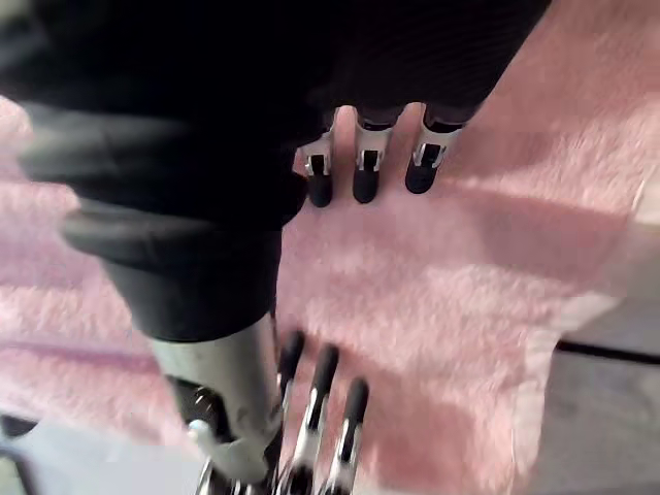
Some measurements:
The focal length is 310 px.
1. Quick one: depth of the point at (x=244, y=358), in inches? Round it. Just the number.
3
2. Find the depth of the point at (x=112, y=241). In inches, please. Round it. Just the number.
2
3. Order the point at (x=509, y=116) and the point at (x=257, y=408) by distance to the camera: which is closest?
point at (x=257, y=408)
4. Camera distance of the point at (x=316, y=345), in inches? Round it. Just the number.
8
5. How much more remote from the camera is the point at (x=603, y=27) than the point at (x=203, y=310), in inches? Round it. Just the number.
4
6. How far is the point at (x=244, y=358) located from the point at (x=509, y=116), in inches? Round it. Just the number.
8
